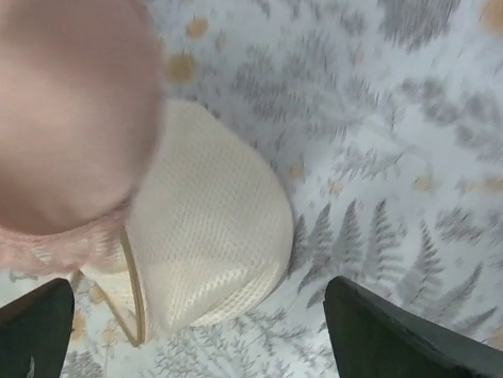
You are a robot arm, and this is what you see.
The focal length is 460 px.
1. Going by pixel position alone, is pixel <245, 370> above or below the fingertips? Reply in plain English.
Pixel <245, 370> appears below the fingertips in the photo.
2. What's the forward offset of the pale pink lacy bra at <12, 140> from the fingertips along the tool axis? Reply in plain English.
Ignoring sideways offset, the pale pink lacy bra at <12, 140> is ahead of the fingertips along the tool axis by 4.6 cm.
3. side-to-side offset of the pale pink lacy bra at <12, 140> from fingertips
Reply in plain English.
The side-to-side move that centers the gripper on the pale pink lacy bra at <12, 140> is 6.6 cm to the left.
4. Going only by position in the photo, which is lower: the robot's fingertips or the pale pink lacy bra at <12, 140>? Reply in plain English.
In the photo, the robot's fingertips appear lower than the pale pink lacy bra at <12, 140>.
